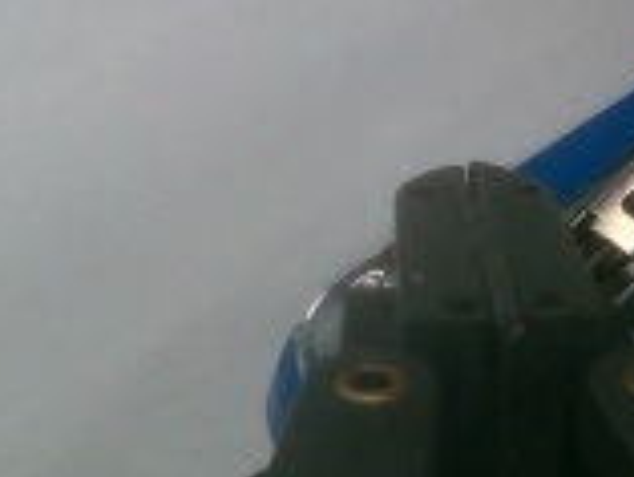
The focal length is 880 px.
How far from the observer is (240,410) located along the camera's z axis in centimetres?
13.4

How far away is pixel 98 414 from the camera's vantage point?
0.135m

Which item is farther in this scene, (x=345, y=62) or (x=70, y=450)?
(x=345, y=62)

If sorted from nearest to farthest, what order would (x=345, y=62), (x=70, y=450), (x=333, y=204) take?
1. (x=70, y=450)
2. (x=333, y=204)
3. (x=345, y=62)

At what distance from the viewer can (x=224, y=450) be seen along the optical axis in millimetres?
130

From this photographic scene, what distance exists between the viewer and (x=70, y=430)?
0.133 metres

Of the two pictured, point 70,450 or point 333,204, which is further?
point 333,204

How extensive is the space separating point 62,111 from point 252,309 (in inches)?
2.47

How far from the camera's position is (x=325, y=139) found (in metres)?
0.170

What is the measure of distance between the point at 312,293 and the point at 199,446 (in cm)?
3.2

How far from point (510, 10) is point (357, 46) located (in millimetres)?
37

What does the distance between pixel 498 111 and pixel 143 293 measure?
0.255 ft

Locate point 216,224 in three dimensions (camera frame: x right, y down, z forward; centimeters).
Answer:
(-1.8, -0.3, 15.7)

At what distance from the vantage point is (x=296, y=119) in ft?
0.570

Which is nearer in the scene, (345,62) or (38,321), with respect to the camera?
(38,321)

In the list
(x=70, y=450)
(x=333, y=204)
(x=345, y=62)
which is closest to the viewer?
(x=70, y=450)

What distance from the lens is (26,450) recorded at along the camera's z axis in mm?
132

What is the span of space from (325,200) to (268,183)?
0.011m

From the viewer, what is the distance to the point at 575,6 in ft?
0.639

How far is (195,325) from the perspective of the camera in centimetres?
14.4

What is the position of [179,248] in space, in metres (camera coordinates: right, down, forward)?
(-0.023, 0.002, 0.154)

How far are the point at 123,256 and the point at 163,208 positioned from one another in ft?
0.040

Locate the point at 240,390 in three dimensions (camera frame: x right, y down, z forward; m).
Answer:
(-0.011, 0.023, 0.136)
